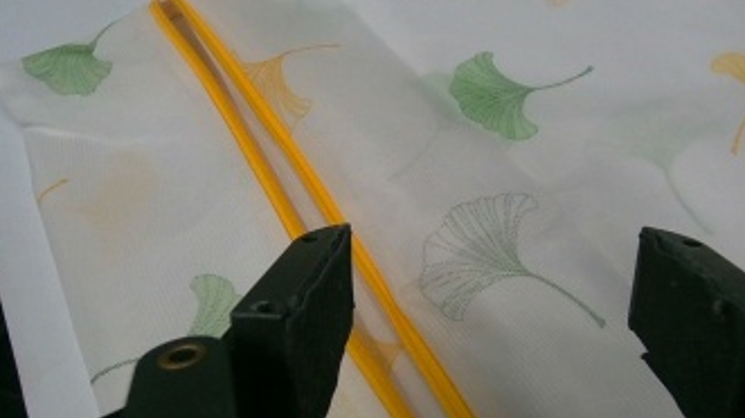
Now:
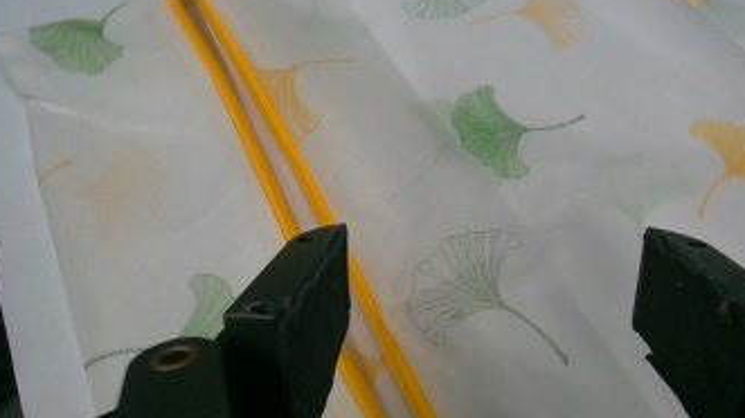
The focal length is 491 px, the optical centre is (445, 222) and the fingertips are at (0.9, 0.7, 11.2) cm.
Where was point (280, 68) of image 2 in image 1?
[265, 59]
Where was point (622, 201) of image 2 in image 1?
[644, 148]
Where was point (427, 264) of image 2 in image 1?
[437, 236]
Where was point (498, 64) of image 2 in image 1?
[494, 29]
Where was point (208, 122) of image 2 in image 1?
[200, 124]
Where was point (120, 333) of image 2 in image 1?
[124, 344]
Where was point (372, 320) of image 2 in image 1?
[384, 302]
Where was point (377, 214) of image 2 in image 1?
[379, 193]
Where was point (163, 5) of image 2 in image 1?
[149, 19]
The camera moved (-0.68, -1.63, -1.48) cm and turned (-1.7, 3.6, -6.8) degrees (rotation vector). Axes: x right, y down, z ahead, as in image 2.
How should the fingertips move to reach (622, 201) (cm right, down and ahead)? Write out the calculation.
In image 1: (644, 148)
Lens distortion: small
Corrected for the turn = (644, 148) rotated by (1.7, -3.6, 6.8) degrees = (618, 157)
Parallax in y = 157 − 201 = -44 px
Pixels from centre = 157 − 222 = -65 px
Depth = (focal length × move down − pixels from centre × move ahead) / parallax = (491 × (-1.63) − (-65) × (-1.48)) / (-44) = (-800.33 − 96.2) / (-44) = -896.53 / (-44) = 20.4 cm
Right of the camera = (x − centre x) × depth / focal length = (622 − 445) × 20.4 / 491 = 7.4 cm
Down from the camera = (y − centre y) × depth / focal length = (201 − 222) × 20.4 / 491 = -0.9 cm
Offset = (right, down, depth) − fingertips = (7.4, -0.9, 20.4) − (0.9, 0.7, 11.2) = (6.5, -1.6, 9.2) cm
If I closed now, would that point be between the fingertips? no
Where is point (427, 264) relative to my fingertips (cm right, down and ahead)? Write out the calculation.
In image 1: (437, 236)
Lens distortion: small
Corrected for the turn = (437, 236) rotated by (1.7, -3.6, 6.8) degrees = (405, 219)
Parallax in y = 219 − 264 = -45 px
Pixels from centre = 219 − 222 = -3 px
Depth = (focal length × move down − pixels from centre × move ahead) / parallax = (491 × (-1.63) − (-3) × (-1.48)) / (-45) = (-800.33 − 4.44) / (-45) = -804.77 / (-45) = 17.9 cm
Right of the camera = (x − centre x) × depth / focal length = (427 − 445) × 17.9 / 491 = -0.7 cm
Down from the camera = (y − centre y) × depth / focal length = (264 − 222) × 17.9 / 491 = 1.5 cm
Offset = (right, down, depth) − fingertips = (-0.7, 1.5, 17.9) − (0.9, 0.7, 11.2) = (-1.6, 0.8, 6.7) cm
If I closed now, would that point be between the fingertips? no
